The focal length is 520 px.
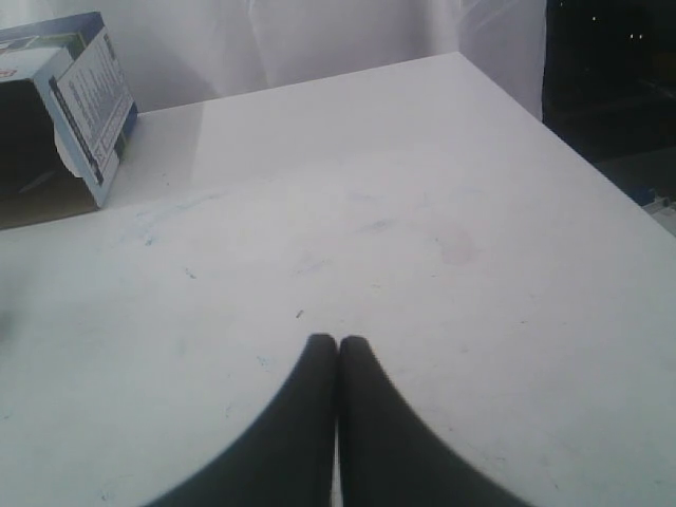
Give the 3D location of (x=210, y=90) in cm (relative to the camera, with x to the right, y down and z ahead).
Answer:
(-17.7, -20.4, 73.8)

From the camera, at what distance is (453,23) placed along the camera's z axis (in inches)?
28.97

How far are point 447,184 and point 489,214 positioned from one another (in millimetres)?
57

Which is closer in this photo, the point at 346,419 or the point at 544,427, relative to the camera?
the point at 346,419

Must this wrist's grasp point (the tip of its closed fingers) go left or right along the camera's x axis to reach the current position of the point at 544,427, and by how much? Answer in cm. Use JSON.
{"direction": "right", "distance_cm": 10.3}

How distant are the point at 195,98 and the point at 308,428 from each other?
28.66 inches

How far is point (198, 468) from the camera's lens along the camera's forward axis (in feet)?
0.896

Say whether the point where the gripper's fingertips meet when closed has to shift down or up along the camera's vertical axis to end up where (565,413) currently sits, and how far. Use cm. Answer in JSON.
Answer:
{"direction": "down", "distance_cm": 5.7}

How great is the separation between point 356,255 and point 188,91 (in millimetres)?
463

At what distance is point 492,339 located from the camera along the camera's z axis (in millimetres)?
307

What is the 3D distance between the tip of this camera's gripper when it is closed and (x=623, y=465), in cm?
18.9

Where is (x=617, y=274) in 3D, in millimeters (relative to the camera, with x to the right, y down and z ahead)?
(178, 25, 332)

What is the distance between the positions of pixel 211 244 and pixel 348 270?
0.128m

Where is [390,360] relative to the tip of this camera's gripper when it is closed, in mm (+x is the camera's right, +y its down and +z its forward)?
(32, 43, 187)

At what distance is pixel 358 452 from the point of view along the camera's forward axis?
2.84 inches

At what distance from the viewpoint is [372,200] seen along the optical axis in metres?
0.449

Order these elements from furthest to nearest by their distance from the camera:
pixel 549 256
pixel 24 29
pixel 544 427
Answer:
pixel 24 29 > pixel 549 256 > pixel 544 427

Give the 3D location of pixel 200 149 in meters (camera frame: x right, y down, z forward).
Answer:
(-0.156, -0.097, 0.596)

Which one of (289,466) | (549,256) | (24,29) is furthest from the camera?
(24,29)

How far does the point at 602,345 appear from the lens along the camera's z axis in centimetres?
29.0

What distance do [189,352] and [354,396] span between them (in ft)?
0.908

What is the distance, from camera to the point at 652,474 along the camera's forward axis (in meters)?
0.231

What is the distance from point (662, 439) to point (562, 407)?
0.144ft

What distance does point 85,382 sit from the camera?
33.6 cm

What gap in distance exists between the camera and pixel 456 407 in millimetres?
275

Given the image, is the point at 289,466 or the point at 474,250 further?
the point at 474,250

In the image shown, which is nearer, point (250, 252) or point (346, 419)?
point (346, 419)
